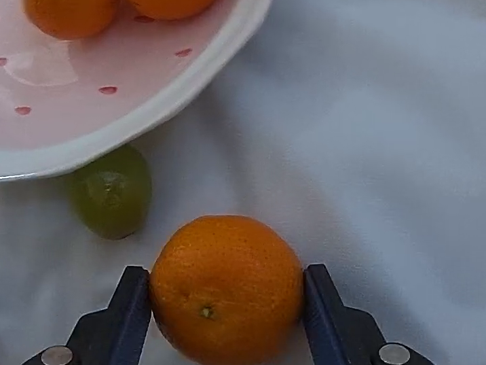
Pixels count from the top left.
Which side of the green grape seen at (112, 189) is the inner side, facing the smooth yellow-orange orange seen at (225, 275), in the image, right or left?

right

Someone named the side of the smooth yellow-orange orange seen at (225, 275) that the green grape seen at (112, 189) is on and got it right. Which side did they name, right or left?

left

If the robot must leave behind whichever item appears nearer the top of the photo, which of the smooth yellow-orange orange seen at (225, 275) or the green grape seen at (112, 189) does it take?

the smooth yellow-orange orange

